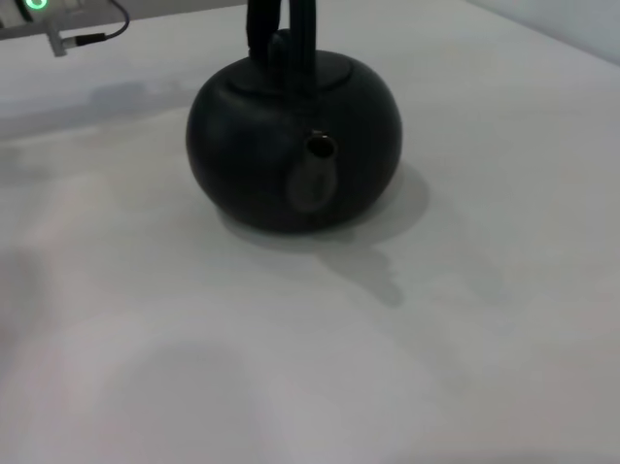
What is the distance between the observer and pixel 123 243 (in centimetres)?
36.5

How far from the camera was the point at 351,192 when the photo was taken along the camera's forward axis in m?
0.327

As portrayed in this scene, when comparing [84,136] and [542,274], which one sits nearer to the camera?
[542,274]

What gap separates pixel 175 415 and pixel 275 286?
9.0 cm

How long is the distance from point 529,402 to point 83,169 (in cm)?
35.1

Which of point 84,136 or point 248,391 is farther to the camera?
point 84,136

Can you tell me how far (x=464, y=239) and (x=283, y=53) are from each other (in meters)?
0.147

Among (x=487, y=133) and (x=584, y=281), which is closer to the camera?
(x=584, y=281)

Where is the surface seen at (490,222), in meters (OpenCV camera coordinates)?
(0.109, -0.006, 0.354)

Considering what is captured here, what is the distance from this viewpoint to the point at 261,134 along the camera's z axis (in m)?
0.312

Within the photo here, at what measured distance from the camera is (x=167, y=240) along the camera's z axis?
365 millimetres

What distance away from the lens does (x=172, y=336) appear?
0.295 meters

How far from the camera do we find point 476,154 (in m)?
0.424

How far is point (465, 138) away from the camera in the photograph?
445 mm

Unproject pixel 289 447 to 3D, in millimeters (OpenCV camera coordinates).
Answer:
(-8, 87, 239)

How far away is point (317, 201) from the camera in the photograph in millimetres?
303

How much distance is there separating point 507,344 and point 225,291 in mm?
146
